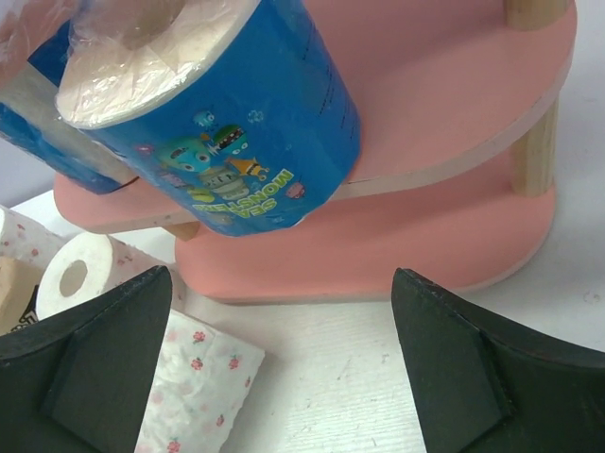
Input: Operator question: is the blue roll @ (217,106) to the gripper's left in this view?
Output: yes
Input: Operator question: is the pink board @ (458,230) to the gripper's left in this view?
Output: no
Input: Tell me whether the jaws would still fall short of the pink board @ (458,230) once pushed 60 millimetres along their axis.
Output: yes
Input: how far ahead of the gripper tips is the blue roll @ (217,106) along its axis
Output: 1.8 inches
